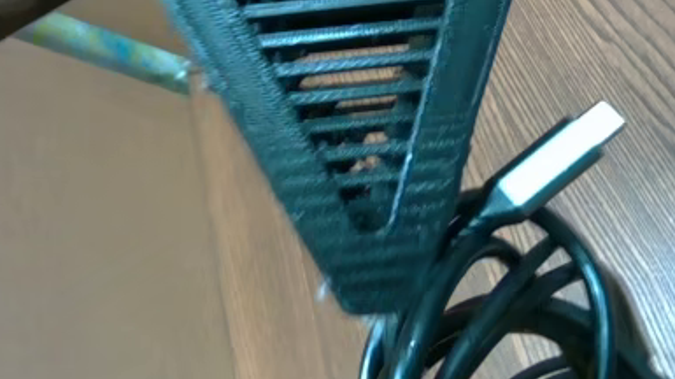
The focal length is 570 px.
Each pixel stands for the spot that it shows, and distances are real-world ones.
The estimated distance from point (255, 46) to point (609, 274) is 34.4cm.
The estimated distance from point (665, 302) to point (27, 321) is 58.0cm.
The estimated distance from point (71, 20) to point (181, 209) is 33.0cm.
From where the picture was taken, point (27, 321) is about 59.7cm away.
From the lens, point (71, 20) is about 87.0cm away.
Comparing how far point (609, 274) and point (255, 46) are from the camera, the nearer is point (255, 46).
